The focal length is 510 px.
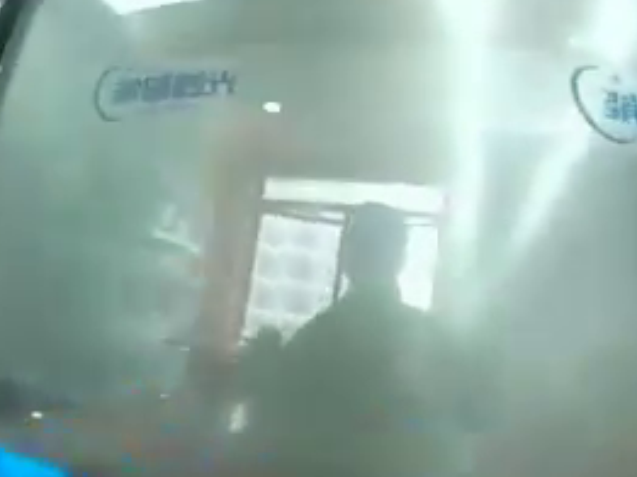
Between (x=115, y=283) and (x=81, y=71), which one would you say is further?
(x=81, y=71)

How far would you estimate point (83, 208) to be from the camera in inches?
26.18

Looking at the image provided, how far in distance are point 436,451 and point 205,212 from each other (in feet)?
1.239

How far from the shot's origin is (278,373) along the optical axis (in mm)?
546

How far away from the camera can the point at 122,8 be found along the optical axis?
0.736m

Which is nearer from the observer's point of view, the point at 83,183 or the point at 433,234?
the point at 433,234

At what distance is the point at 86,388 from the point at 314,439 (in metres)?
0.316

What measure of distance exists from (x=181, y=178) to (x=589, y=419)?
54.6 cm

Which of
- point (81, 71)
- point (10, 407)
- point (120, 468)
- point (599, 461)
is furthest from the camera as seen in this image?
point (81, 71)

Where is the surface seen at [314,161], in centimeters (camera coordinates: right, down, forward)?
(-0.3, -8.8, 58.9)

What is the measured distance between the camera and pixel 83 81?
28.39 inches

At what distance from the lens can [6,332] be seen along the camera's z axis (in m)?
0.665

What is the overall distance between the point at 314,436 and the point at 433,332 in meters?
0.168

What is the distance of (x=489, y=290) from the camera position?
51.0 cm

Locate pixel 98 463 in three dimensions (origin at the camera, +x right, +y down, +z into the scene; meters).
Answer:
(-0.286, 0.287, 0.580)

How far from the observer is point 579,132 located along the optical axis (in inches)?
20.50

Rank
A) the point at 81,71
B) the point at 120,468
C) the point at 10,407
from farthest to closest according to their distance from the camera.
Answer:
the point at 81,71 → the point at 10,407 → the point at 120,468

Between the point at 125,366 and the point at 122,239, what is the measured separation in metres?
0.164

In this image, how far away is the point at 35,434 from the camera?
0.616m

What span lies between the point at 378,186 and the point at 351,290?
0.389 ft

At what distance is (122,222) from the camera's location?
2.104 feet

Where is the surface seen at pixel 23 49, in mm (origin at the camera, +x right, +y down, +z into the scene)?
(-520, -371, 791)

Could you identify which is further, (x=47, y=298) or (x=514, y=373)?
(x=47, y=298)
